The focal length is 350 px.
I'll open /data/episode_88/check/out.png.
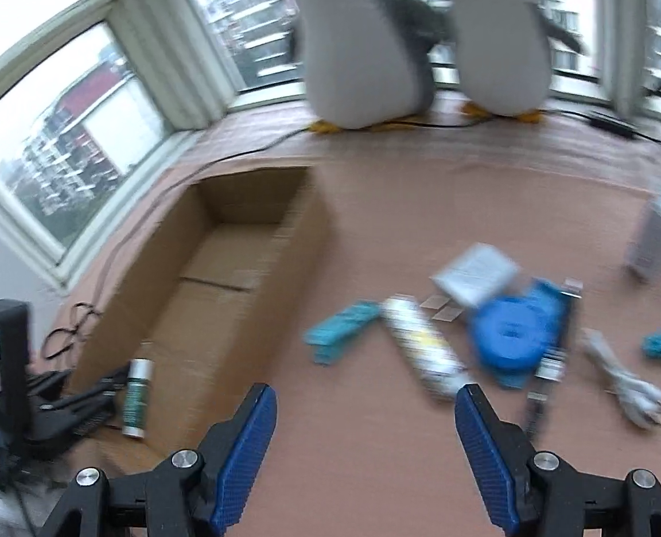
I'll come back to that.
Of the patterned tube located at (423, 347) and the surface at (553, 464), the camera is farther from the patterned tube located at (423, 347).
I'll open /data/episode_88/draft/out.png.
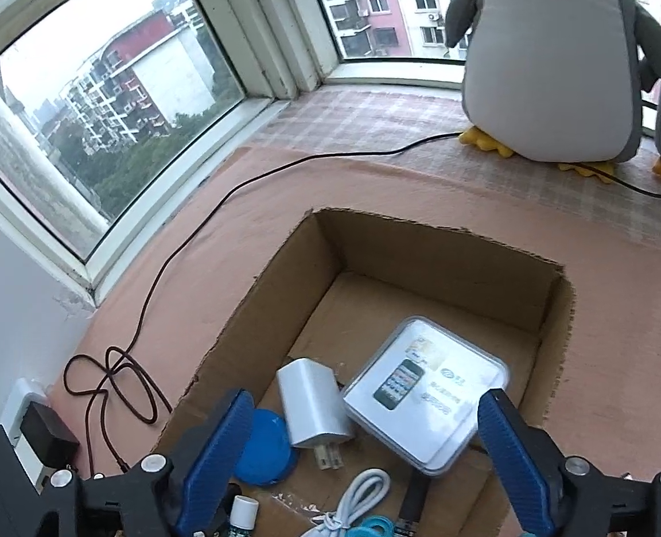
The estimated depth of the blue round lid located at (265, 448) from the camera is 19 centimetres.
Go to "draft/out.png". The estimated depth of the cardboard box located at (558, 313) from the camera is 15 centimetres.
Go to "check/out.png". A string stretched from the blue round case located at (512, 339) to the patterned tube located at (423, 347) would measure 6 centimetres.
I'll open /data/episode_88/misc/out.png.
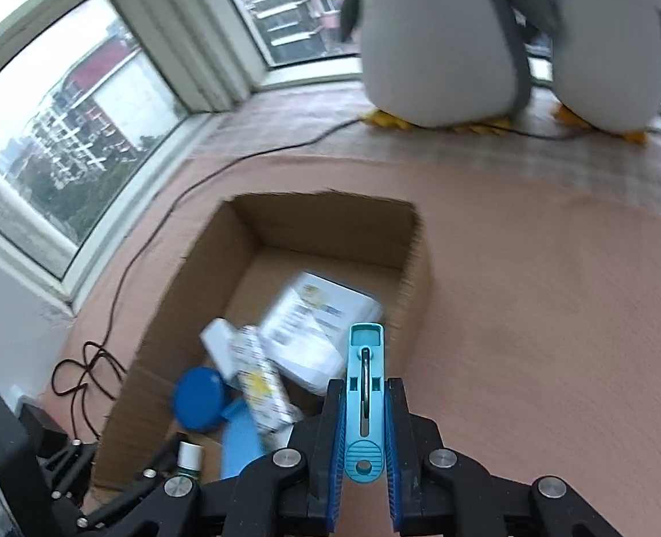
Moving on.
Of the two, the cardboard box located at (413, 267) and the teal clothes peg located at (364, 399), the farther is the cardboard box.
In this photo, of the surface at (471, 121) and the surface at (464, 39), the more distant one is the surface at (471, 121).
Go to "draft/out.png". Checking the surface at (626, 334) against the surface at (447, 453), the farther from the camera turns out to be the surface at (626, 334).
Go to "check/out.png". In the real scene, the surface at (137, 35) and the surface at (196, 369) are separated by 62 centimetres, point to point.
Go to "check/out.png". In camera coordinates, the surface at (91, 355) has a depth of 27 centimetres.
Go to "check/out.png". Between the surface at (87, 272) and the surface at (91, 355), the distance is 29 centimetres.
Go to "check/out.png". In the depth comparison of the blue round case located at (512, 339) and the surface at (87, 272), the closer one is the blue round case located at (512, 339).
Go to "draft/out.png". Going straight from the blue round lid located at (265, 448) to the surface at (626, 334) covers 24 centimetres.
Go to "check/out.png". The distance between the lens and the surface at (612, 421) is 15 centimetres.
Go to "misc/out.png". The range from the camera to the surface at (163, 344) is 24 centimetres.
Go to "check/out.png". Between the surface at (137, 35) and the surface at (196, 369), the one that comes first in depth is the surface at (196, 369).
